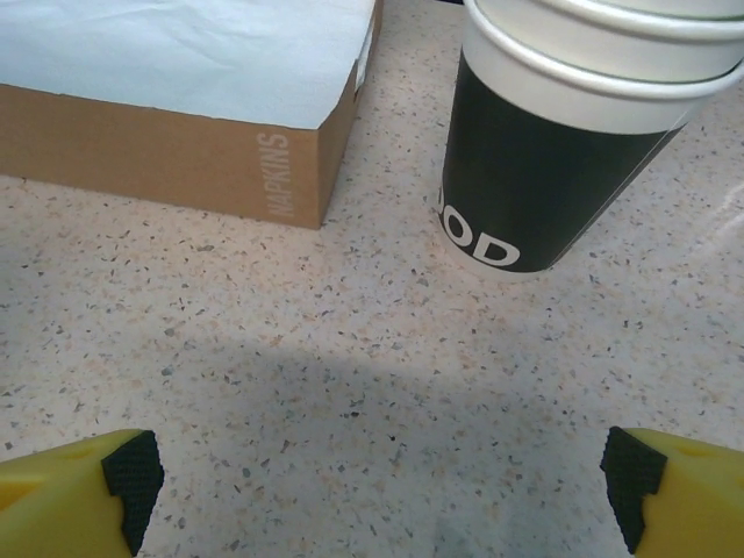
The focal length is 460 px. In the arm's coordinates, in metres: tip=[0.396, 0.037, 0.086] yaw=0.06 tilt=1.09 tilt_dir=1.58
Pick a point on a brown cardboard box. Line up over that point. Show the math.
Brown cardboard box: at (259, 171)
Where the gripper would land: (357, 514)
Gap right in the image: about -0.047 m
Gap up in the image: about 0.126 m
Image right, in the arm's axes = (cos(yaw), sin(yaw)) = (cos(0.06), sin(0.06)) = (0.998, 0.060)
Image up, in the arm's axes = (-sin(yaw), cos(yaw)) = (-0.060, 0.998)
Move = gap right * image right + gap up * image up = -0.047 * (0.998, 0.060) + 0.126 * (-0.060, 0.998) = (-0.054, 0.123) m
New position = tip + move = (0.396, 0.037) + (-0.054, 0.123) = (0.342, 0.160) m
Distance to move = sqrt((-0.054)^2 + 0.123^2) = 0.134 m
Lined up before the move (within 0.02 m)? 0.134 >= 0.02, so no
